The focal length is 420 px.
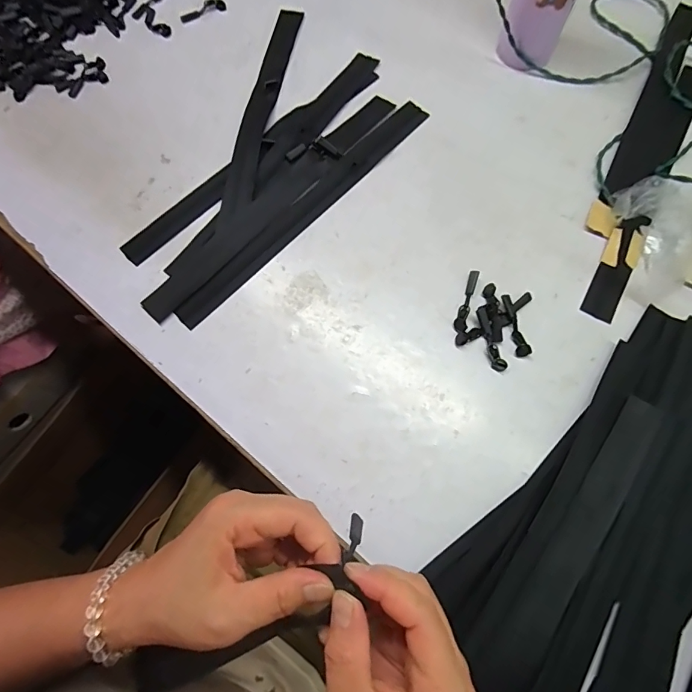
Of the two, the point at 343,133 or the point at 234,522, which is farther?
the point at 343,133

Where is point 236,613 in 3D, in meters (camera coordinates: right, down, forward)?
(-0.056, 0.137, 0.213)

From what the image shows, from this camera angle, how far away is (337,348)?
402mm

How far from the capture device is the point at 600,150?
0.464 metres

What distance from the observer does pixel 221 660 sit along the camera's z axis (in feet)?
0.823

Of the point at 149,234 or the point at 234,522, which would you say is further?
the point at 149,234

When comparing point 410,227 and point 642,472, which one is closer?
point 642,472

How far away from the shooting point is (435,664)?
20.0cm

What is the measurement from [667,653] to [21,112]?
0.819 metres

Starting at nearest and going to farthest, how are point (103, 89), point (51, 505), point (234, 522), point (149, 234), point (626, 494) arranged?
point (234, 522), point (626, 494), point (149, 234), point (103, 89), point (51, 505)

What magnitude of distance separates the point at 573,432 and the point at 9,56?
754 mm

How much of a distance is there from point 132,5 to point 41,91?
0.165 m

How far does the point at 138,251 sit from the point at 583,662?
0.532 metres

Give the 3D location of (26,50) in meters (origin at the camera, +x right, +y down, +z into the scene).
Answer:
(-0.386, -0.357, 0.513)

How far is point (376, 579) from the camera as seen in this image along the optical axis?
8.57 inches

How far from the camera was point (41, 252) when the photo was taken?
433 millimetres

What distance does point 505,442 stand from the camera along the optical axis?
1.233ft

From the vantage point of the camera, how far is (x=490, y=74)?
50.8 centimetres

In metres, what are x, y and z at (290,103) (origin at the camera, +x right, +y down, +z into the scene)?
(-0.064, -0.278, 0.489)

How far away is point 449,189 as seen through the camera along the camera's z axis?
461 millimetres

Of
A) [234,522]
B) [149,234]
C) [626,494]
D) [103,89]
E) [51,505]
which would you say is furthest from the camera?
[51,505]

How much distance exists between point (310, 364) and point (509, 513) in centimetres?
21.4

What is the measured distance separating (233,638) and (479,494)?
229 mm
